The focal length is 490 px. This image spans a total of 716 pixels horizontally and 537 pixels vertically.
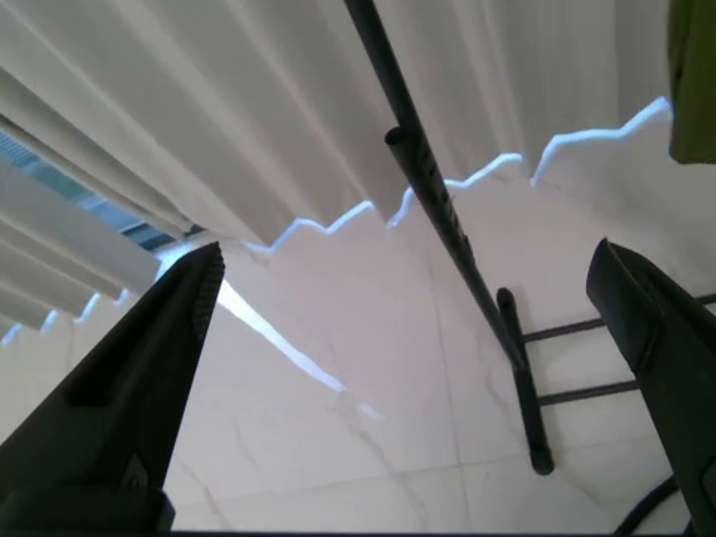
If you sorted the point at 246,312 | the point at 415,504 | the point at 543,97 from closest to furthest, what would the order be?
the point at 415,504
the point at 543,97
the point at 246,312

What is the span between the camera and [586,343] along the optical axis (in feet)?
3.330

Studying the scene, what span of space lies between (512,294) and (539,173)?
1.207ft

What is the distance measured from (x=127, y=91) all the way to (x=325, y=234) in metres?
0.647

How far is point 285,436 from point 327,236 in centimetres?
58.7

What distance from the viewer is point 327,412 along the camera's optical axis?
3.925 feet

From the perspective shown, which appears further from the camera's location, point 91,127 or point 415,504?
point 91,127

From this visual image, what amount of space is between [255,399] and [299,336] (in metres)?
0.202

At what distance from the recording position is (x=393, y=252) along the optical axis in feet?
4.419

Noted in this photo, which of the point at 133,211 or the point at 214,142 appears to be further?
the point at 133,211

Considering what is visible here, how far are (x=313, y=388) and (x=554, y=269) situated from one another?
66.2 cm

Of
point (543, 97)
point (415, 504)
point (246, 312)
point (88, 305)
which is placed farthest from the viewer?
point (88, 305)

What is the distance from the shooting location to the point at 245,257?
1582mm

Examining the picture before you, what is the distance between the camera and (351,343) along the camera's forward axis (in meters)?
1.264

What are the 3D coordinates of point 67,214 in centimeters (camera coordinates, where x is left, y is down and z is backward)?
(86.2, -16.2, -144.6)

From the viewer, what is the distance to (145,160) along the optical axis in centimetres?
131.1

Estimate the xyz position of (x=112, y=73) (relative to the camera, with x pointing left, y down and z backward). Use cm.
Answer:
(52.4, -41.7, -103.8)

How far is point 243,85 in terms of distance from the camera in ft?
3.627

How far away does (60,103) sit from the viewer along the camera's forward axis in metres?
1.127

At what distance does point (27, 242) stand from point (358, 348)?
42.08 inches

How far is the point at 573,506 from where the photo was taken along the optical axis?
886 mm

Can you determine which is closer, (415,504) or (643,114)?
(415,504)

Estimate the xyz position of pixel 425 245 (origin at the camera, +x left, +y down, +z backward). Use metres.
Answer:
(-0.186, -0.062, -1.314)
